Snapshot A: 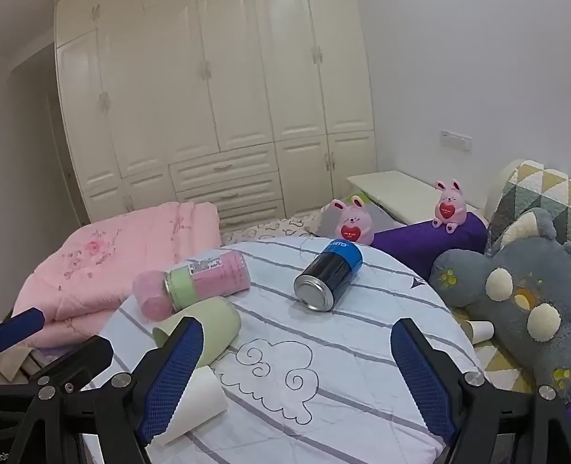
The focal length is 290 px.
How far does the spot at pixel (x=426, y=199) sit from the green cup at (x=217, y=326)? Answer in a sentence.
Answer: The Euclidean distance from the green cup at (x=217, y=326) to the spot at pixel (x=426, y=199) measures 1335 mm.
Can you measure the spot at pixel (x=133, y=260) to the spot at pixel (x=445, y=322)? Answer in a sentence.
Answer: The spot at pixel (x=133, y=260) and the spot at pixel (x=445, y=322) sit about 1070 mm from each other.
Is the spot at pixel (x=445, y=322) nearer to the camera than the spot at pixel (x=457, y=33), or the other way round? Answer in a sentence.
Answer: Between the spot at pixel (x=457, y=33) and the spot at pixel (x=445, y=322), the one that comes first in depth is the spot at pixel (x=445, y=322).
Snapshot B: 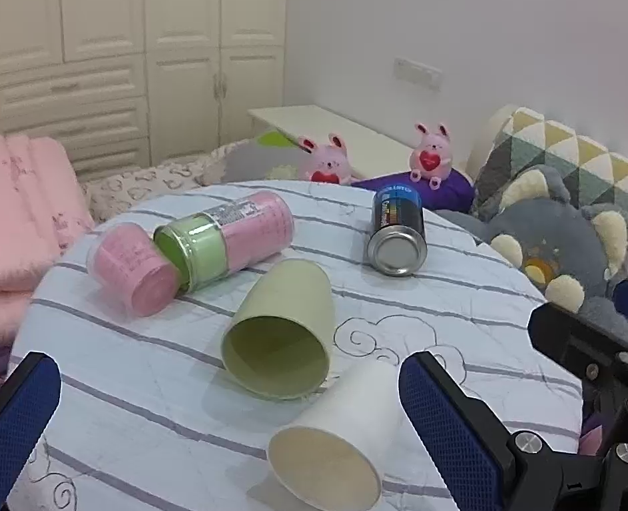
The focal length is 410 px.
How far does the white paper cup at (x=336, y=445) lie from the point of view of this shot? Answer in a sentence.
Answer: From the viewpoint of this photo, the white paper cup at (x=336, y=445) is 205 mm away.
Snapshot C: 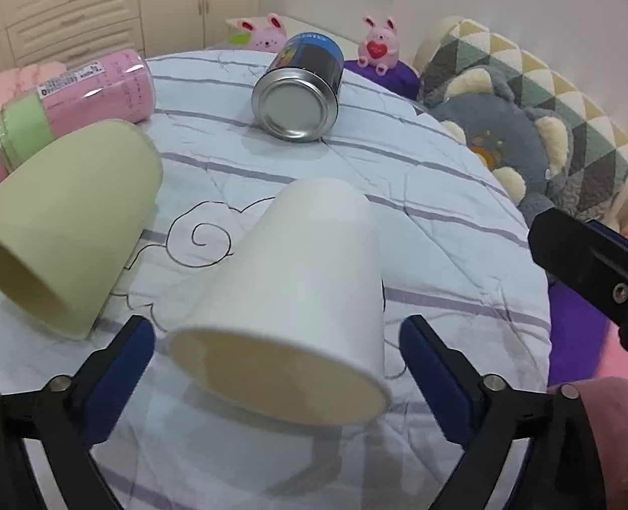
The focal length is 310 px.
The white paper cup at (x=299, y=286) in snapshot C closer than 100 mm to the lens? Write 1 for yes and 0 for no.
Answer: 1
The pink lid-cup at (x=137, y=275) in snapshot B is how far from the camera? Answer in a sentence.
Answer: The pink lid-cup at (x=137, y=275) in snapshot B sits 316 mm from the camera.
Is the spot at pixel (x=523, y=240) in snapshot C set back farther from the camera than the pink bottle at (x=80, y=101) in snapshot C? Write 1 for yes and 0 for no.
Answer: 1
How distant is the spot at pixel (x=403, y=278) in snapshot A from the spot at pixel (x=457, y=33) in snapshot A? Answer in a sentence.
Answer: A string stretched from the spot at pixel (x=457, y=33) in snapshot A to the spot at pixel (x=403, y=278) in snapshot A would measure 1278 mm.
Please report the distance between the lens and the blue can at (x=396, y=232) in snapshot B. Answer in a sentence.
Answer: The image puts the blue can at (x=396, y=232) in snapshot B at a depth of 420 mm.
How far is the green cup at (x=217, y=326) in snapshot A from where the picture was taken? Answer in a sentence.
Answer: The green cup at (x=217, y=326) in snapshot A lies at roughly 335 mm from the camera.
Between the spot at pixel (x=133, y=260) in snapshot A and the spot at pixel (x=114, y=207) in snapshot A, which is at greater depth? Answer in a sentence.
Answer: Of the spot at pixel (x=133, y=260) in snapshot A and the spot at pixel (x=114, y=207) in snapshot A, the more distant from the viewpoint is the spot at pixel (x=114, y=207) in snapshot A.
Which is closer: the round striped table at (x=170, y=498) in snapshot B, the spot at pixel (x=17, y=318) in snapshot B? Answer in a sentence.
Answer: Of the round striped table at (x=170, y=498) in snapshot B and the spot at pixel (x=17, y=318) in snapshot B, the lower depth value goes to the round striped table at (x=170, y=498) in snapshot B.
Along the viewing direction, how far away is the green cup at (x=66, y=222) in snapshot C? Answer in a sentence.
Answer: The estimated depth of the green cup at (x=66, y=222) in snapshot C from the camera is 87 mm.
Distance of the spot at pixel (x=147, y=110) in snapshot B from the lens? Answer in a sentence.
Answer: The camera's distance to the spot at pixel (x=147, y=110) in snapshot B comes out to 1826 mm.
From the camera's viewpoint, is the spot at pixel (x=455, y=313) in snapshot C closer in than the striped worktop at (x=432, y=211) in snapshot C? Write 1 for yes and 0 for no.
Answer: 1
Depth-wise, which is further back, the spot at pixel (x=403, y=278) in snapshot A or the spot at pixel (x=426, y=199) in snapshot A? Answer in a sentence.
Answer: From the camera's viewpoint, the farther of the spot at pixel (x=403, y=278) in snapshot A and the spot at pixel (x=426, y=199) in snapshot A is the spot at pixel (x=426, y=199) in snapshot A.
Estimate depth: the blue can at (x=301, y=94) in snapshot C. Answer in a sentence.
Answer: The distance between the lens and the blue can at (x=301, y=94) in snapshot C is 193 mm.
